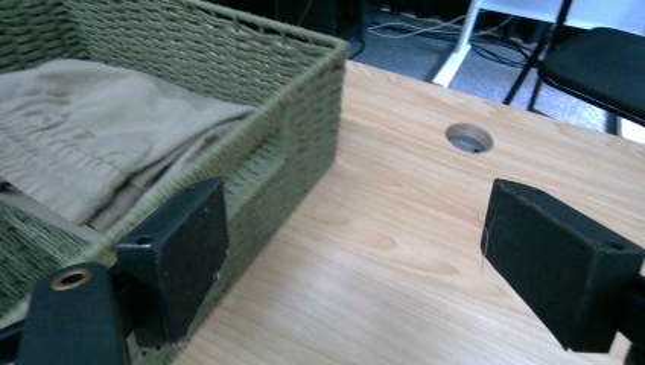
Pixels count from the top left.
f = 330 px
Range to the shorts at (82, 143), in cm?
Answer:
28.3 cm.
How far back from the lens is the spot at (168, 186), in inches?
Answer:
5.6 in.
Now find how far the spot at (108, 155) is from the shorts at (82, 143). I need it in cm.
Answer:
4.4 cm.
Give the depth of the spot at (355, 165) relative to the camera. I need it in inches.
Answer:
12.8 in.
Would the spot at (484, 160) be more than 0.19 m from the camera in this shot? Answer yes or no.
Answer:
Yes.
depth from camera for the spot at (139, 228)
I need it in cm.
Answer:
6.8 cm.
